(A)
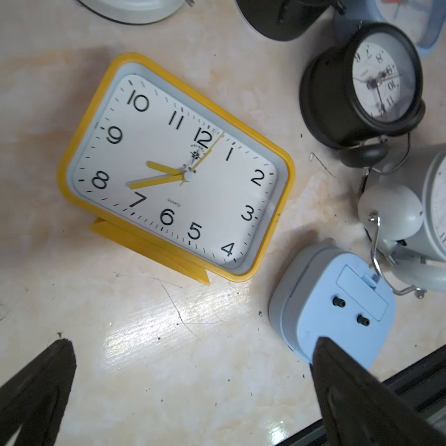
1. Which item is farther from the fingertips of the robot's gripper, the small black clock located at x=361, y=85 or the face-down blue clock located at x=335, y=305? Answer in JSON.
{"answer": "small black clock"}
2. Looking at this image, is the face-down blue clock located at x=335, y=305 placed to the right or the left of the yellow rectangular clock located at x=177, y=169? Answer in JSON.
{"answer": "right"}
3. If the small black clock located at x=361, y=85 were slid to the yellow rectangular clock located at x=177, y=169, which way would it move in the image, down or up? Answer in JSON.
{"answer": "down"}
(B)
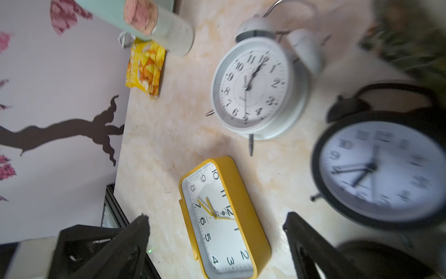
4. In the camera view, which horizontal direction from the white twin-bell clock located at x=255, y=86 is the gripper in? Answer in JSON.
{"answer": "left"}
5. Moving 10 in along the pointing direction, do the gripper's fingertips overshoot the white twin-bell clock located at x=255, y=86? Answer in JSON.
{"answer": true}
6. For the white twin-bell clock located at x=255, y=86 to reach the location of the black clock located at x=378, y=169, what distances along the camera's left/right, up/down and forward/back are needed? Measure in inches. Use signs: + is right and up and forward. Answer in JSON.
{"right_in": 3.3, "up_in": -3.0, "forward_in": -2.1}
